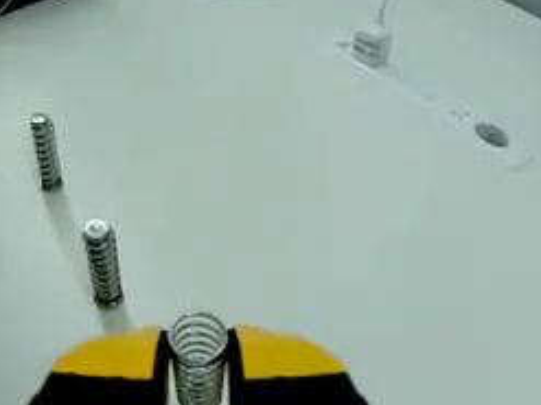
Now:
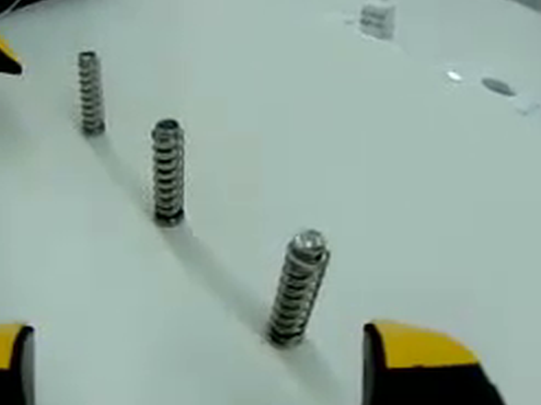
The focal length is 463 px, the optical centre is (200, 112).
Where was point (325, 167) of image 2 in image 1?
[279, 244]
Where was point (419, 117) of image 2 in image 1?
[396, 177]
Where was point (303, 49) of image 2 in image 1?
[287, 81]
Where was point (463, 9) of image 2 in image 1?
[471, 25]
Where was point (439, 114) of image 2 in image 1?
[419, 174]
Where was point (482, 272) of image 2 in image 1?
[420, 381]
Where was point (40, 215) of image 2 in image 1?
out of view
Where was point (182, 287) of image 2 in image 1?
hidden
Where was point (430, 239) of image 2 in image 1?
[373, 340]
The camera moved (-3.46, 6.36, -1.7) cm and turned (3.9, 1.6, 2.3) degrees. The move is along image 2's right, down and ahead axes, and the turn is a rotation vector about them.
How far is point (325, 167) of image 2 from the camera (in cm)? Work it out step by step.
Match in image 1: (279, 244)
Lens distortion: too large to triangulate
Depth ≈ 28.7 cm
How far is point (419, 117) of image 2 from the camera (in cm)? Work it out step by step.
Match in image 1: (396, 177)
Lens distortion: too large to triangulate
Depth ≈ 34.9 cm
